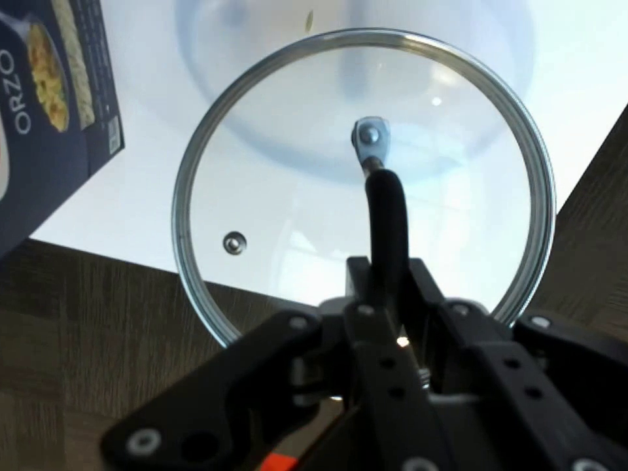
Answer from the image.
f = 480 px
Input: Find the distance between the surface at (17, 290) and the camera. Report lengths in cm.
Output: 116.9cm
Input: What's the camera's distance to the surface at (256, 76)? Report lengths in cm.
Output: 19.6cm
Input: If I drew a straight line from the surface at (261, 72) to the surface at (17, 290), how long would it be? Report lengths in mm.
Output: 1227mm
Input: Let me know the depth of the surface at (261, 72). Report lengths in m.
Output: 0.195m
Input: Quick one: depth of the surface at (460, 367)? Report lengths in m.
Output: 0.111m
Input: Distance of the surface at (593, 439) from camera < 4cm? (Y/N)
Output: N
